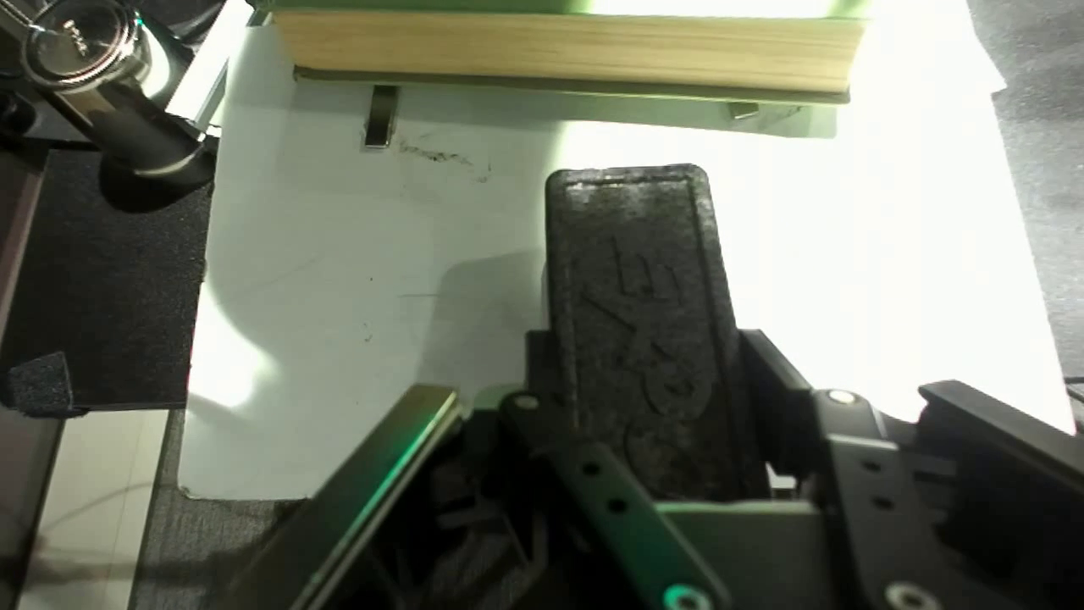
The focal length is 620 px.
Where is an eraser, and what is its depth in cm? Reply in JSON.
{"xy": [630, 263], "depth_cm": 16.2}
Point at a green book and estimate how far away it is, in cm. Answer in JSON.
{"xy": [550, 56], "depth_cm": 22.3}
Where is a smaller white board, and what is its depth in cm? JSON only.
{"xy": [322, 340], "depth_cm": 23.1}
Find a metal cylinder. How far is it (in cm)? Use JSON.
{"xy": [81, 50], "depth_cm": 25.8}
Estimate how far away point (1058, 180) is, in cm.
27.0
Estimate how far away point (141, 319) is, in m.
0.298
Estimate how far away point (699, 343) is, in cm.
15.3
